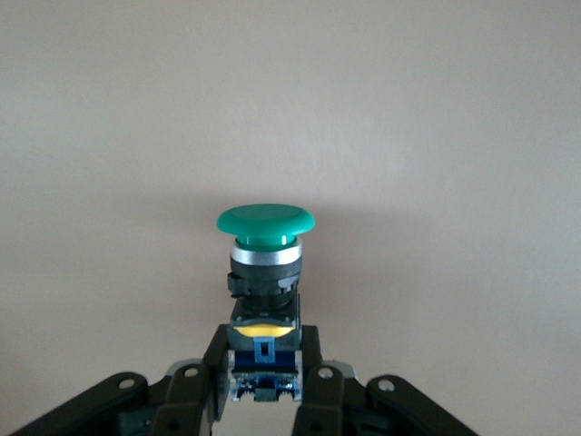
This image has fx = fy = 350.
* **farthest of the spot at (314, 405) and the spot at (271, 383):** spot at (271, 383)
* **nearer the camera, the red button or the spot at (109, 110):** not found
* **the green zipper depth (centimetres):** not in the image
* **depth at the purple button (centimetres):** not in this picture
